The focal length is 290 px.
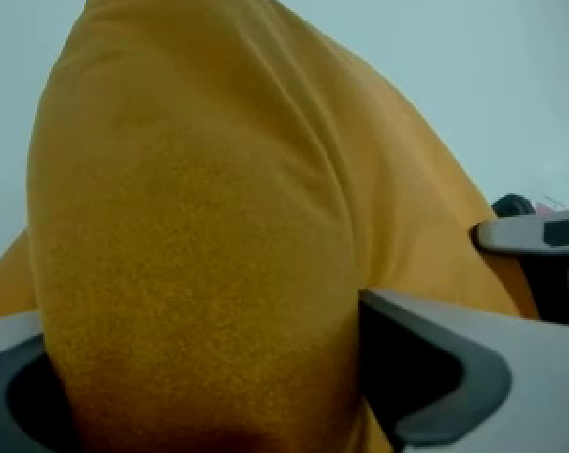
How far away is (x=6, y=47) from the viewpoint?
1.528 ft

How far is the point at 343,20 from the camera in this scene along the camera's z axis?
752 millimetres

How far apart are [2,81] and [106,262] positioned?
0.910 m

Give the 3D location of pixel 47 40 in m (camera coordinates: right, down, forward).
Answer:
(-0.600, -0.448, 0.502)

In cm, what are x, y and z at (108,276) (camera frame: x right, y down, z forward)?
(-3.5, 1.1, 5.4)

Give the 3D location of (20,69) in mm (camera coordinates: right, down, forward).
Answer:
(-687, -377, 510)

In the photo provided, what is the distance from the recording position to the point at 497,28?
962mm

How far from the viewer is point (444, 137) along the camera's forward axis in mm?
1099

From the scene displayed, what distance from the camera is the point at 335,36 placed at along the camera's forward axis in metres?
0.769

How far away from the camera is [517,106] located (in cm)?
119.7

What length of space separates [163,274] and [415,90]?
3.726 feet

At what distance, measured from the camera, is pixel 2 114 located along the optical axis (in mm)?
547

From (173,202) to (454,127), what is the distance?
4.336ft

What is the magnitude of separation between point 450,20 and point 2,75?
1494 millimetres

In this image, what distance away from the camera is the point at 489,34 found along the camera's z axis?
96.2 cm

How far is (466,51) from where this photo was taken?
3.142 feet

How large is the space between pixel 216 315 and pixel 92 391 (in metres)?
0.032

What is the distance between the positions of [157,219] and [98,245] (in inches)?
0.54
